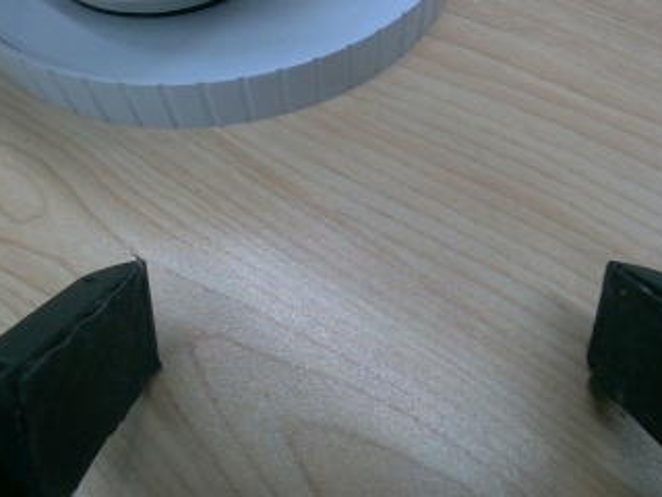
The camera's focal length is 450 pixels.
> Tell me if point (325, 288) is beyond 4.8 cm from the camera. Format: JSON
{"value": true}
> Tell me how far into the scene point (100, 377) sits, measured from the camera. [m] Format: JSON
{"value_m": 0.066}
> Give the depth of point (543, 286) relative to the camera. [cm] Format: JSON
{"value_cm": 10.3}
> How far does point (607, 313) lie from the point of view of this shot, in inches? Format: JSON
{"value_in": 3.2}
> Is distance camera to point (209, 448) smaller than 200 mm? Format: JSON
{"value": true}
